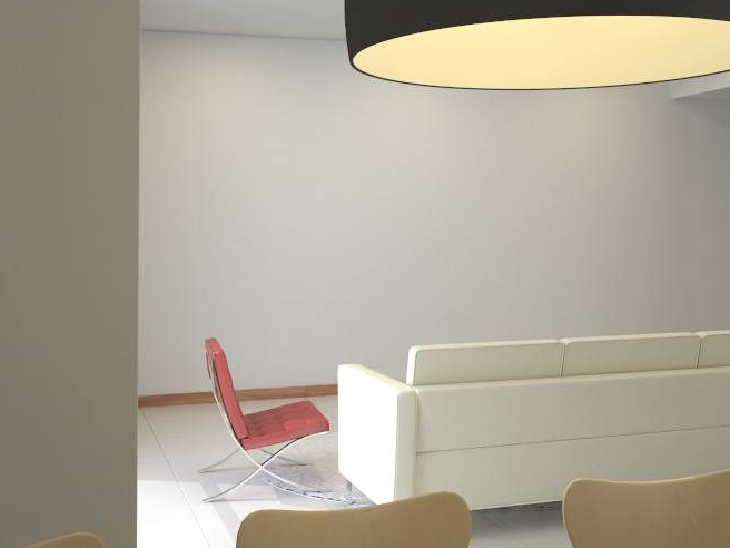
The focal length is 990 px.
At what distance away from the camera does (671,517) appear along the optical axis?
2.38 m

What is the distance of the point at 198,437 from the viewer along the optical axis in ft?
23.7

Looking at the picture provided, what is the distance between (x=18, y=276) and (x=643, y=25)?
175 centimetres

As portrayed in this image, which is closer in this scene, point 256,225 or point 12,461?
point 12,461

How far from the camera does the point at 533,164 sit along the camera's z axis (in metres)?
9.45

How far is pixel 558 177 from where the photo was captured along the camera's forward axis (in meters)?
9.54

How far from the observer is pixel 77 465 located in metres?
2.66

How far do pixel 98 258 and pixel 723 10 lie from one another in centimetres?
195

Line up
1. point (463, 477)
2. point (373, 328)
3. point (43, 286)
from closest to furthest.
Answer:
point (43, 286), point (463, 477), point (373, 328)

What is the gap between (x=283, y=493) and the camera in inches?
224

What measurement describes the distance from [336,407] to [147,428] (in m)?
1.59

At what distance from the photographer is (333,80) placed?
8816mm

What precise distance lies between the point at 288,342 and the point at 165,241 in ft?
4.60

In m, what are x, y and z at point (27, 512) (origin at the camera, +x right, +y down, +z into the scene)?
(-0.86, 0.61, 2.62)

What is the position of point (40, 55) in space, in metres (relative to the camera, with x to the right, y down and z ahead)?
(-0.86, -0.58, 2.57)

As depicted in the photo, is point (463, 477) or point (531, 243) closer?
point (463, 477)

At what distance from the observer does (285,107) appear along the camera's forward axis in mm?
8698

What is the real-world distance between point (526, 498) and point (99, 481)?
2.71 metres

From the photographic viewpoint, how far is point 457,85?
1.59 m

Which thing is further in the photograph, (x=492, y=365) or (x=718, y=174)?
(x=718, y=174)

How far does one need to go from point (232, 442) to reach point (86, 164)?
4.65 metres

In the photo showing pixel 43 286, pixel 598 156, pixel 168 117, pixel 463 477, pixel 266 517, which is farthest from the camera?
pixel 598 156

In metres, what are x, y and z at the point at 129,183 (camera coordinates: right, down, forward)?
(-0.64, -0.25, 2.66)
